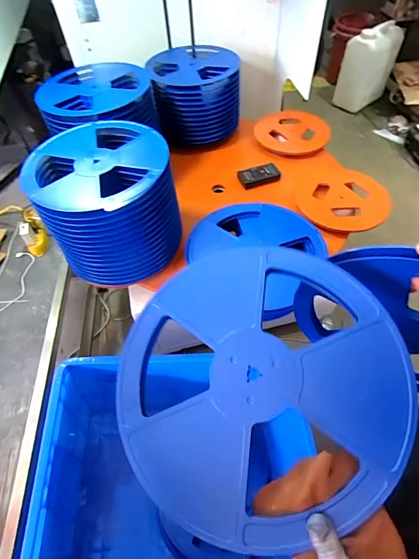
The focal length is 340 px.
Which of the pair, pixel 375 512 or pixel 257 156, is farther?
pixel 257 156

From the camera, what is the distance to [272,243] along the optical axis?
2.720 ft

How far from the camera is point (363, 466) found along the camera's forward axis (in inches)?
12.92

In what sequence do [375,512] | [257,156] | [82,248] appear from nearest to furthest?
[375,512], [82,248], [257,156]

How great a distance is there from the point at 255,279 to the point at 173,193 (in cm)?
43.2

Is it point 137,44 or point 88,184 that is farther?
point 137,44

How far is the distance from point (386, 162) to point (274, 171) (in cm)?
119.4

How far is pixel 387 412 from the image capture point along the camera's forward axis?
35.0 cm

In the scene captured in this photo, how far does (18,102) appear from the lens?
1.763m

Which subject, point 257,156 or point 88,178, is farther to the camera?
point 257,156

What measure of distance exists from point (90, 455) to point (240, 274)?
900 millimetres

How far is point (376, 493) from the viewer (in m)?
0.317

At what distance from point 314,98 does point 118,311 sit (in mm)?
1834

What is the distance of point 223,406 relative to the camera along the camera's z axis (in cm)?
37.0

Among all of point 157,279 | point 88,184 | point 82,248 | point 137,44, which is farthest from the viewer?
point 137,44

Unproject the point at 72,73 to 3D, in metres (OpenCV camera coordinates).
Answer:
(-0.444, -0.665, 1.090)

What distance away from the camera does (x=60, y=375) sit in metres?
0.801

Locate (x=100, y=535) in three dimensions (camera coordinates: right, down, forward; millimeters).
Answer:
(-302, 706, 933)

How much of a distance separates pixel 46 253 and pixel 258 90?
1.185 m

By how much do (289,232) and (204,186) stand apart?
1.346 ft

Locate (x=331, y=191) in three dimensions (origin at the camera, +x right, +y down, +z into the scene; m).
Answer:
(0.377, -0.273, 1.044)

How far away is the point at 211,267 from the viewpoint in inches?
17.68

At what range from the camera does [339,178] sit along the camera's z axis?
1.073 metres
